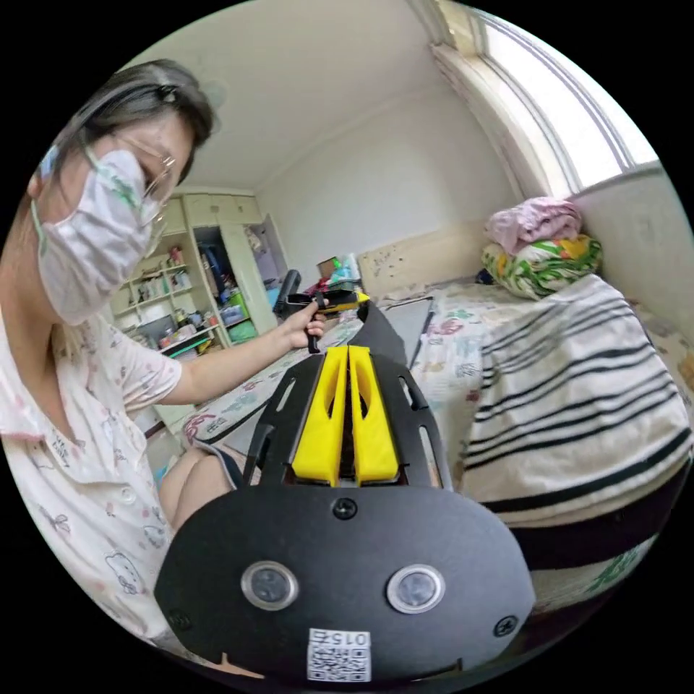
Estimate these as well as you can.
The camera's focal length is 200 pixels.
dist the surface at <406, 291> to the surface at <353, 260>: 4.4 ft.
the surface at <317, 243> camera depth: 13.1 ft.
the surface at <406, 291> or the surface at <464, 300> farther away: The surface at <406, 291>.
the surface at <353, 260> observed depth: 12.3 ft.
